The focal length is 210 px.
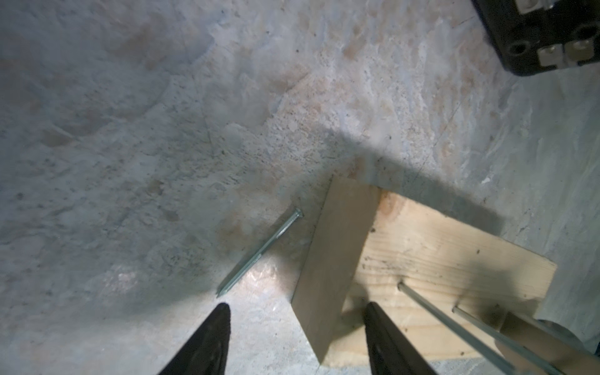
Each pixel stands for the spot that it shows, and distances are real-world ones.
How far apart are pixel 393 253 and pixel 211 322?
3.16 inches

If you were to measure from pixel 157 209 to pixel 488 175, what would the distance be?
242mm

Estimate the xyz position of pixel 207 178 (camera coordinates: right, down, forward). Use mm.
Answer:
(-41, -6, 97)

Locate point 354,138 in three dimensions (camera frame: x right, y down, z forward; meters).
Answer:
(0.034, -0.029, 0.122)

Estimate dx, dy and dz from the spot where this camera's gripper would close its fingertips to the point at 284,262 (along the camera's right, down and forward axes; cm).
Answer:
(-0.7, -1.2, 2.4)

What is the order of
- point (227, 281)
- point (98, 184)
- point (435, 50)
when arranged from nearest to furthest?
point (98, 184), point (227, 281), point (435, 50)

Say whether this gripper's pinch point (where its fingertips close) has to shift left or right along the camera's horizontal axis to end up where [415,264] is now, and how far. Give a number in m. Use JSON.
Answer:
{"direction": "right", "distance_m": 0.057}

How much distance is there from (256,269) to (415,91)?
14.0cm

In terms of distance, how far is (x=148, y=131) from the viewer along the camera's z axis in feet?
0.282

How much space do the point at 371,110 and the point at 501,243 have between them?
0.356ft

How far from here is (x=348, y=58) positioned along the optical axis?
0.112m

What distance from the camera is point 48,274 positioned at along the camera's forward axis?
8.2cm

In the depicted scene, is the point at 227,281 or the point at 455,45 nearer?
the point at 227,281

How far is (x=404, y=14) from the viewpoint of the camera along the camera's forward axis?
12.0 centimetres

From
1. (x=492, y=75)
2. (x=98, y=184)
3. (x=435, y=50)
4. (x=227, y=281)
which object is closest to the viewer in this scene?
(x=98, y=184)

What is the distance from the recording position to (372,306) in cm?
8.9

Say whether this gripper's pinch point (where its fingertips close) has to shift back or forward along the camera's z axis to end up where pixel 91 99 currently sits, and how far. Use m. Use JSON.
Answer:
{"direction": "back", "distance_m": 0.017}

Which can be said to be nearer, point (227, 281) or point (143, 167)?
point (143, 167)

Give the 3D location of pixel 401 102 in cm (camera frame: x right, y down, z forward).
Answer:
(6.5, -5.2, 13.0)

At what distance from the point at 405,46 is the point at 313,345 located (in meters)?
0.161

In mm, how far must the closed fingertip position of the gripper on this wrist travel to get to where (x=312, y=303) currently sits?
16

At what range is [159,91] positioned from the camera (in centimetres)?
8.5

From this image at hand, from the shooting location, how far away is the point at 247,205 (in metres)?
0.106

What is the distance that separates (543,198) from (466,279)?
0.660 feet

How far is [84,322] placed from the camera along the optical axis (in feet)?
0.293

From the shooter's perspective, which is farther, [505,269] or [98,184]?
[505,269]

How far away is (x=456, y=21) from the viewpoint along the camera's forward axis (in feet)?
0.445
